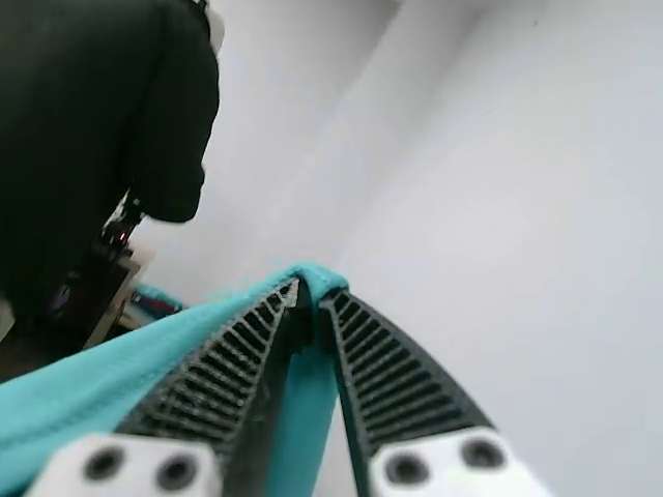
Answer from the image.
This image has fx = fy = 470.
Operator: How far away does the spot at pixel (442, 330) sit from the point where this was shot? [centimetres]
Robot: Close to 82.8cm.
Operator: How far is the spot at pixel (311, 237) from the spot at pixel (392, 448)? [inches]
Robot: Close to 52.7in.
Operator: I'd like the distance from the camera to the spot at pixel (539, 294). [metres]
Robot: About 0.706m.
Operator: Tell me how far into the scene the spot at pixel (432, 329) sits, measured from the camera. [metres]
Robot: Approximately 0.851m.
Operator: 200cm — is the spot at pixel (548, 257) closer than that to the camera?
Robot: yes
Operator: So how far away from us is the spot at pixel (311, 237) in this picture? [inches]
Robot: Somewhere near 55.7in.
